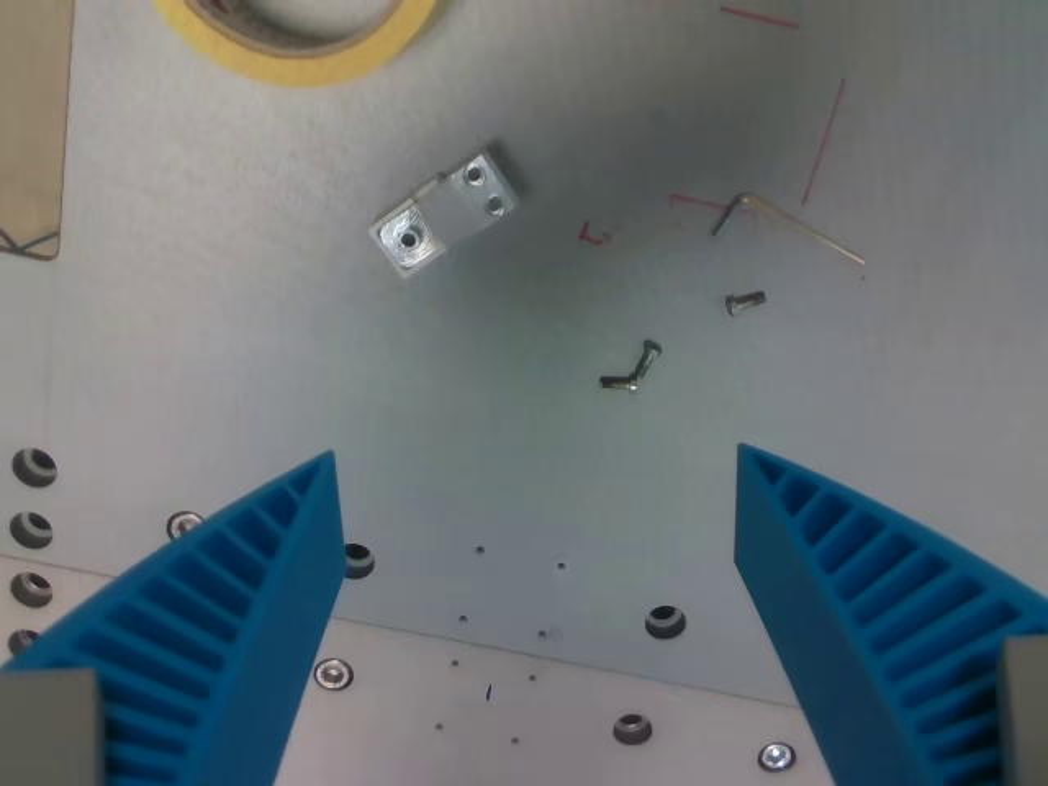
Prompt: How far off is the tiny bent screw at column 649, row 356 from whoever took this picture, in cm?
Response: about 39.0 centimeters

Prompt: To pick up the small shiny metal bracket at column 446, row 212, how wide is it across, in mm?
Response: about 23 millimeters

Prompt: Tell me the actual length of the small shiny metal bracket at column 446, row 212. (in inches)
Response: about 2.1 inches

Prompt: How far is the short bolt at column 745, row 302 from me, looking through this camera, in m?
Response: about 0.382 meters

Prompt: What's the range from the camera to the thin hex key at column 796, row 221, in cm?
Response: about 37.3 centimeters

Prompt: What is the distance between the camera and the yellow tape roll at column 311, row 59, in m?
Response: about 0.305 meters

